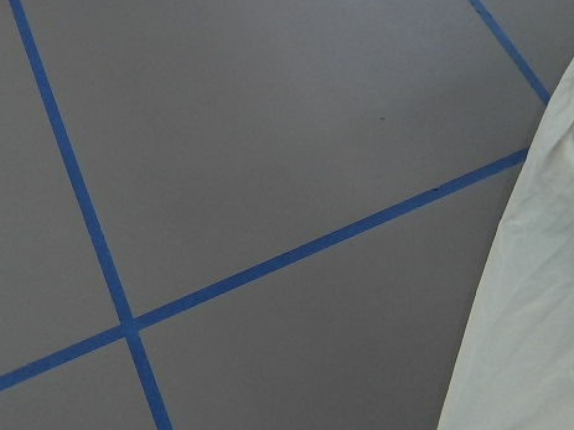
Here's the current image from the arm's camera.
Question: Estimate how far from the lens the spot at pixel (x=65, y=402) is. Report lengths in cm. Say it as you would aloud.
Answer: forty-one centimetres

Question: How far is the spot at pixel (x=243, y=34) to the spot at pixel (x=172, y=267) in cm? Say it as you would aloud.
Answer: twenty-three centimetres

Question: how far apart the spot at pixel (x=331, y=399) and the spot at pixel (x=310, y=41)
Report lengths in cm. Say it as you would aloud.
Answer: thirty-one centimetres

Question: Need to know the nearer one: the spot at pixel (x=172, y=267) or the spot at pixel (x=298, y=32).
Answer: the spot at pixel (x=172, y=267)

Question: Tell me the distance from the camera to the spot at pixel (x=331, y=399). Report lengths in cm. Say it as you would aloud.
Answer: forty-two centimetres

